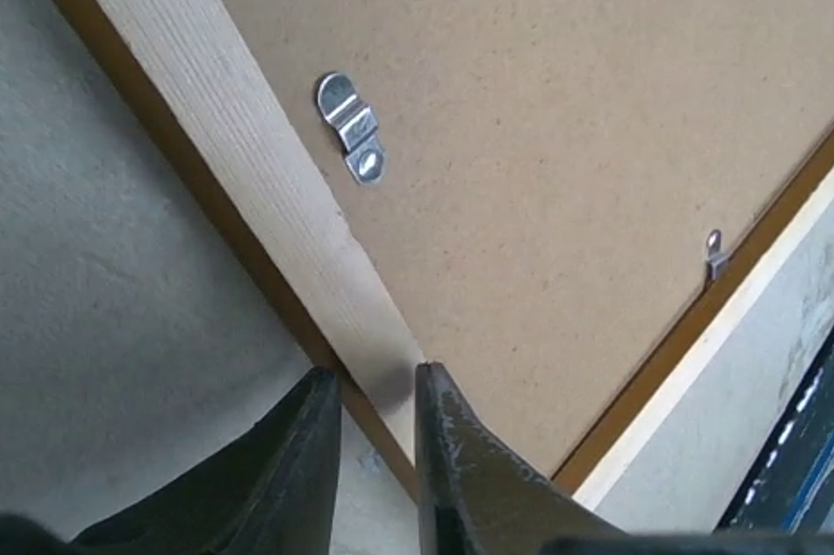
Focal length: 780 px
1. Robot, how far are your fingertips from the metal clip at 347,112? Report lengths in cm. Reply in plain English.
Distance from the fingertips to the metal clip at 347,112: 5.1 centimetres.
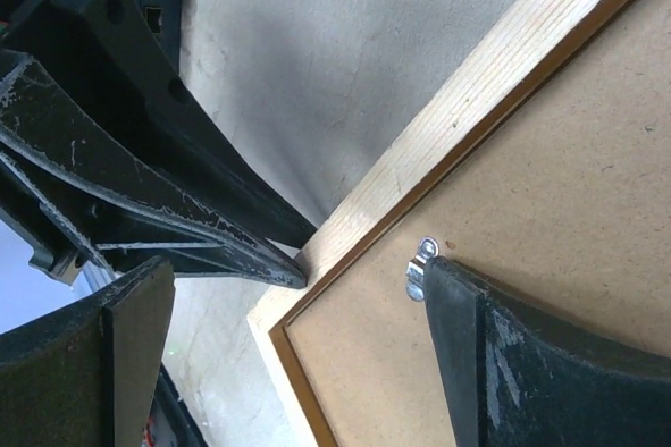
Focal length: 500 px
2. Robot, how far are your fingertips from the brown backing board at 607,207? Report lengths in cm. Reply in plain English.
Distance from the fingertips to the brown backing board at 607,207: 8.2 centimetres.
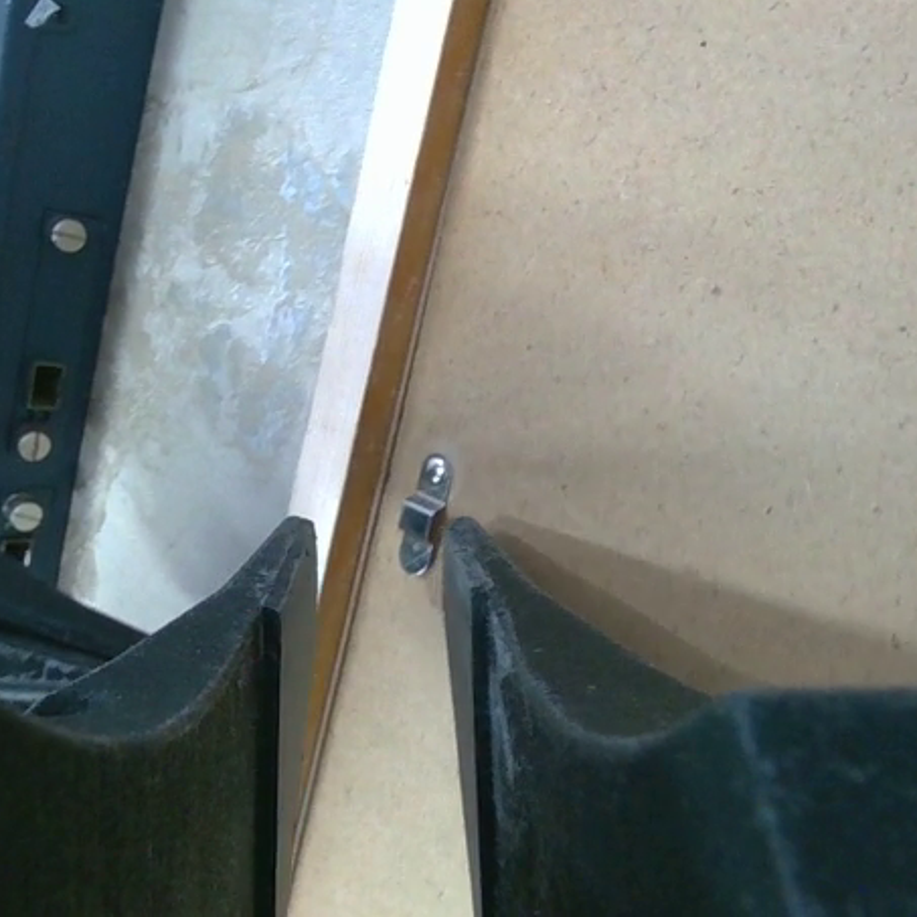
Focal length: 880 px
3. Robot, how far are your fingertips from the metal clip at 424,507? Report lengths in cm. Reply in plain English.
Distance from the fingertips to the metal clip at 424,507: 1.3 centimetres.
